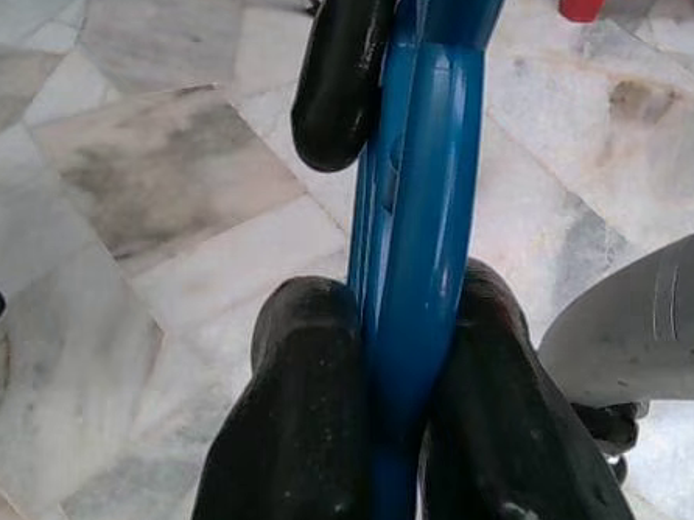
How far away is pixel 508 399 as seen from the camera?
0.063m

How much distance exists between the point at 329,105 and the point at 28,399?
3.097 feet

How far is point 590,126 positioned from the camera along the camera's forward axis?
1.050 metres

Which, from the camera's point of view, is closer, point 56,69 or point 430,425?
point 430,425

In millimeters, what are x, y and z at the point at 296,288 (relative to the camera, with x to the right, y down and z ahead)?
(-7, 4, 85)

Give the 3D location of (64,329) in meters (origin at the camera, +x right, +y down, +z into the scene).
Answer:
(-0.421, 0.103, 0.933)

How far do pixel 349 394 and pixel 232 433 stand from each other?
12 mm

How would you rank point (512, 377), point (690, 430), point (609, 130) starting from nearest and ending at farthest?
1. point (512, 377)
2. point (690, 430)
3. point (609, 130)

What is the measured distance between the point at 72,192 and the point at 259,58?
39.8 centimetres

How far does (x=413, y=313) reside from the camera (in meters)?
0.070

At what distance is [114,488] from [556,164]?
2.674 ft

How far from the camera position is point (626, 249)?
0.955 metres

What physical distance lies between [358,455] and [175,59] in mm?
1186

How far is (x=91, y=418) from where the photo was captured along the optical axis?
0.874 m

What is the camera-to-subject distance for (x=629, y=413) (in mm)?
478

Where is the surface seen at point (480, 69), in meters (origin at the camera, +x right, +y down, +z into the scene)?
(0.015, -0.022, 0.073)

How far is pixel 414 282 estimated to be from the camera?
7.0 cm

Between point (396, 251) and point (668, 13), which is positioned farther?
point (668, 13)

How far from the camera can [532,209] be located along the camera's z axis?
98.6 cm

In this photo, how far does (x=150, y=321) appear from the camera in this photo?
0.927 metres

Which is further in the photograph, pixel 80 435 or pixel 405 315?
pixel 80 435

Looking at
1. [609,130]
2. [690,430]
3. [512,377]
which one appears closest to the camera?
[512,377]

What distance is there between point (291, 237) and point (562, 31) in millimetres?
622
